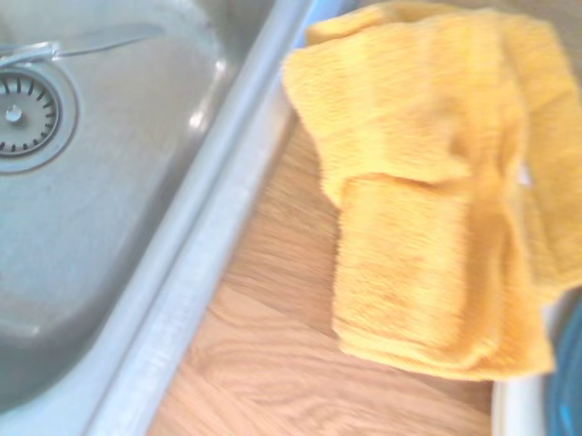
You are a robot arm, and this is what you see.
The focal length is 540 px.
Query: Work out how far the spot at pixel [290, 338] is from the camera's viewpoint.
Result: 314 millimeters
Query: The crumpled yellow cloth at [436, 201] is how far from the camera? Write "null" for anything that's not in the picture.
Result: 289 millimeters
